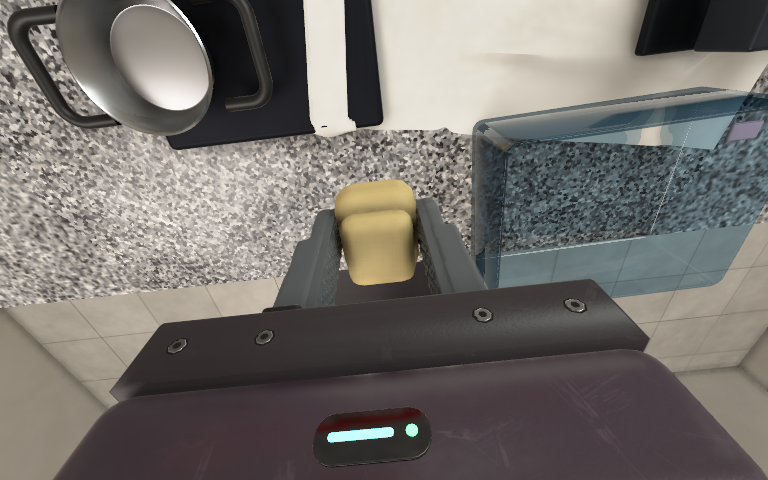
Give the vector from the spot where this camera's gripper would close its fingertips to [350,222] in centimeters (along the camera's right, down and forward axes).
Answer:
(-1.1, 0.3, -3.0)

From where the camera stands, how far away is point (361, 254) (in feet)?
0.455

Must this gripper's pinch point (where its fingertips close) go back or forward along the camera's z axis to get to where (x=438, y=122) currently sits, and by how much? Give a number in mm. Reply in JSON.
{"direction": "forward", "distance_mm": 134}

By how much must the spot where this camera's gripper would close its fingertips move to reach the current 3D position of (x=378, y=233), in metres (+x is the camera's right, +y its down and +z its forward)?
(0.001, 0.007, -0.030)

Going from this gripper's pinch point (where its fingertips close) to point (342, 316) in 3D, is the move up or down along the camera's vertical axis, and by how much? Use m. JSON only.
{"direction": "down", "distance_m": 0.029}

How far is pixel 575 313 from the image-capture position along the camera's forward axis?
0.222ft

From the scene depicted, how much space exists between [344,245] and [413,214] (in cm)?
3.6

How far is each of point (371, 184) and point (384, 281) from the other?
0.154ft

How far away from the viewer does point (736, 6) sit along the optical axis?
0.705 ft

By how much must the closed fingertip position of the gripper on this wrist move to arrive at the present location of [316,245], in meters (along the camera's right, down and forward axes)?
(-0.025, 0.012, -0.036)

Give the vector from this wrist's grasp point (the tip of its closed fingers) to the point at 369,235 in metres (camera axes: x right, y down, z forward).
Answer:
(-0.003, 0.008, -0.030)

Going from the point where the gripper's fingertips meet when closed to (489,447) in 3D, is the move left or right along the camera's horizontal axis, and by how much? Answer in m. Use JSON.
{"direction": "right", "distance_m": 0.019}

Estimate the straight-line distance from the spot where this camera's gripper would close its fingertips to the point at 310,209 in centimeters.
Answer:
19.6

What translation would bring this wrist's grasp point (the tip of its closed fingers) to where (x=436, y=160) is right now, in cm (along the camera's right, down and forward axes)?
(5.7, -7.2, 15.4)

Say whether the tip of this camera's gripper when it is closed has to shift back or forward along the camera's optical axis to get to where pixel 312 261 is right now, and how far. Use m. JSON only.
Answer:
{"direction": "back", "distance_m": 0.045}

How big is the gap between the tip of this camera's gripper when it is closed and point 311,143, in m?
0.178

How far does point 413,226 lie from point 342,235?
0.036 meters

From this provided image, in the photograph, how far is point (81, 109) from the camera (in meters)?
0.281

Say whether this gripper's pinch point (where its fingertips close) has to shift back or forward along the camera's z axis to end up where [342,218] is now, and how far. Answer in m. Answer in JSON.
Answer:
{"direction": "back", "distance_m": 0.019}

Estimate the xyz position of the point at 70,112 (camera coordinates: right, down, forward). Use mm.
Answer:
(-247, -101, 244)
